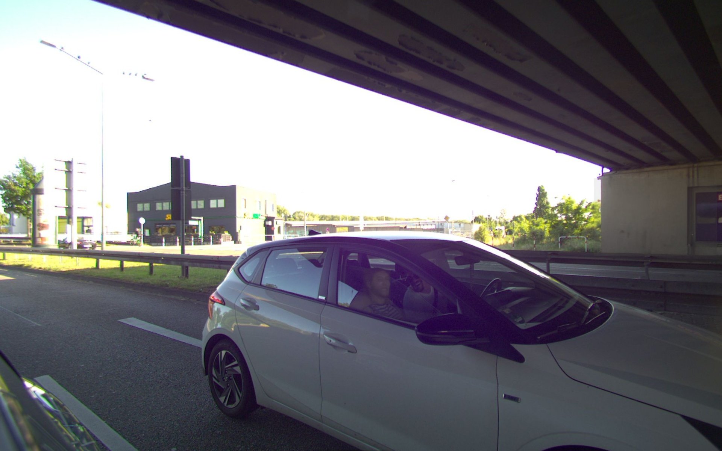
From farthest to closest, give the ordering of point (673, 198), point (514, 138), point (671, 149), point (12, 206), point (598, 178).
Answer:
1. point (12, 206)
2. point (598, 178)
3. point (673, 198)
4. point (671, 149)
5. point (514, 138)

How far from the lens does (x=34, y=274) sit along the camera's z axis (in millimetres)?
14476

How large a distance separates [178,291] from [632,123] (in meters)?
15.2

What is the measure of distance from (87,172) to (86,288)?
14562mm

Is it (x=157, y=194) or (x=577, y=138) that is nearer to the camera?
(x=577, y=138)

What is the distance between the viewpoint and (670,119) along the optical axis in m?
12.5

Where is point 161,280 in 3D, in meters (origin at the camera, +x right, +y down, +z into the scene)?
(-5.18, 1.48, 10.05)

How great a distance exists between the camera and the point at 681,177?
63.0 ft

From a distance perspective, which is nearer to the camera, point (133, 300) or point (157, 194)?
point (133, 300)

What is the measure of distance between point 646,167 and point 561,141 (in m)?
7.42

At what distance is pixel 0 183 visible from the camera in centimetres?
4210

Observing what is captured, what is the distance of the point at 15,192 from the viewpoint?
42264 mm

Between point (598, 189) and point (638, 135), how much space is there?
8109 millimetres

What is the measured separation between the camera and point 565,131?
13847 millimetres

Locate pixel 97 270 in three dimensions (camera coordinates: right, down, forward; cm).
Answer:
(-947, 164, 1374)

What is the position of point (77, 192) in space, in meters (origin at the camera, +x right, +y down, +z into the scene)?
(-15.79, -1.77, 21.33)

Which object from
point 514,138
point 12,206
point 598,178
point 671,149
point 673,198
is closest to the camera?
point 514,138

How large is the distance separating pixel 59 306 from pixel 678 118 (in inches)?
720

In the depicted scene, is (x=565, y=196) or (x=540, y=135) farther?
(x=565, y=196)

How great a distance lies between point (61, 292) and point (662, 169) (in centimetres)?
2608

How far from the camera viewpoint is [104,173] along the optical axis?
19.3 meters

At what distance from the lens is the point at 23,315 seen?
6.88 metres

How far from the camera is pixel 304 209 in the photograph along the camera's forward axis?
78167 mm
